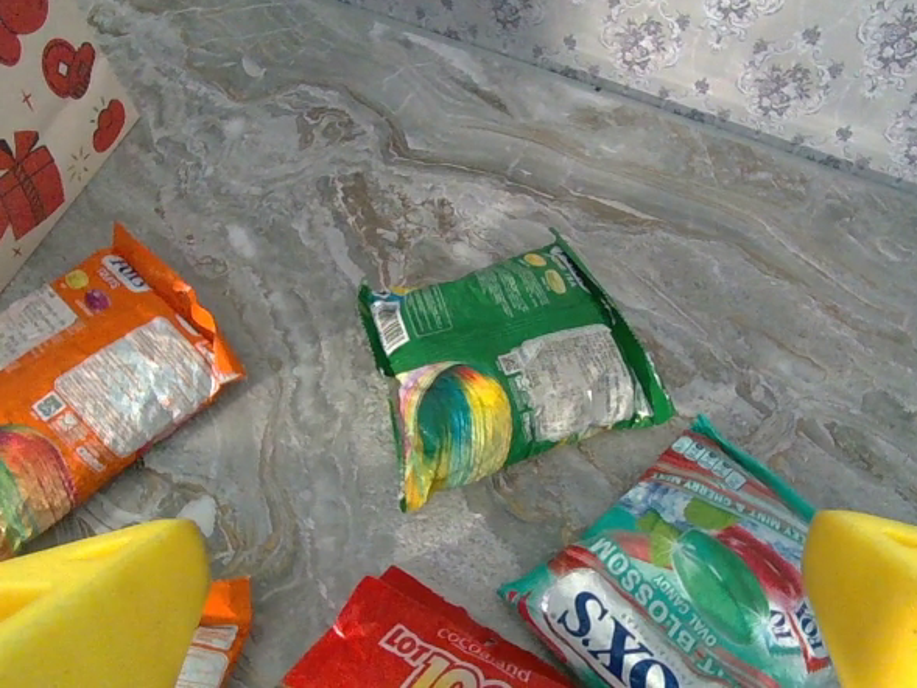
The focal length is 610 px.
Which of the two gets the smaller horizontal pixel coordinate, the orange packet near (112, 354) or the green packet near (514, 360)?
the orange packet
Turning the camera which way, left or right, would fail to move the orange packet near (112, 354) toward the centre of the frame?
right
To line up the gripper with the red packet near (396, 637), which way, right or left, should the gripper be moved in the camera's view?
left
